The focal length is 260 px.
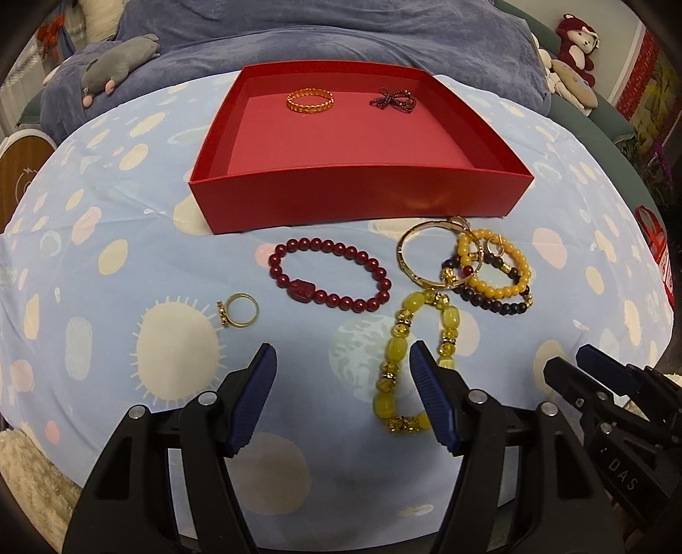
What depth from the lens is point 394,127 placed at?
24.9cm

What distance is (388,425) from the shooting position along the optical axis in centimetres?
11.7

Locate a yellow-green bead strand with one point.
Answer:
(408, 362)

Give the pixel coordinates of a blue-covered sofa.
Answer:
(319, 38)

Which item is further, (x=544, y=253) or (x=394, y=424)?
(x=544, y=253)

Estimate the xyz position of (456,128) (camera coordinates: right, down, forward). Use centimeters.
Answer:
(12.8, -16.5, 23.8)

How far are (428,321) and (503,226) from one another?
0.121 meters

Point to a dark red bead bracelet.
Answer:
[328, 278]

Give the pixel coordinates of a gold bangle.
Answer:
(426, 255)

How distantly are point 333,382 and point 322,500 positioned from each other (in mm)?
67

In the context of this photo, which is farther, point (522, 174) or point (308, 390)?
point (522, 174)

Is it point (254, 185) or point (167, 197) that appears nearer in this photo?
point (254, 185)

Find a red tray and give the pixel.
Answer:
(362, 196)

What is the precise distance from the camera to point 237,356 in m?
0.130

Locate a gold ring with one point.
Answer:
[238,309]

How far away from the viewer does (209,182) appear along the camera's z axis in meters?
0.123

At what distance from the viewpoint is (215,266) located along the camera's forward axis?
0.505 ft

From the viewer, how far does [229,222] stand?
155mm

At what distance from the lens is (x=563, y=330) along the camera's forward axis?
15.0cm

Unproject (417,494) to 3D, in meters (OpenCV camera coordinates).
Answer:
(0.041, 0.117, 0.100)

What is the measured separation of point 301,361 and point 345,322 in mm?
33

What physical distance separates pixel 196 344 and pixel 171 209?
117 mm

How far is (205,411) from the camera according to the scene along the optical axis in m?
0.065
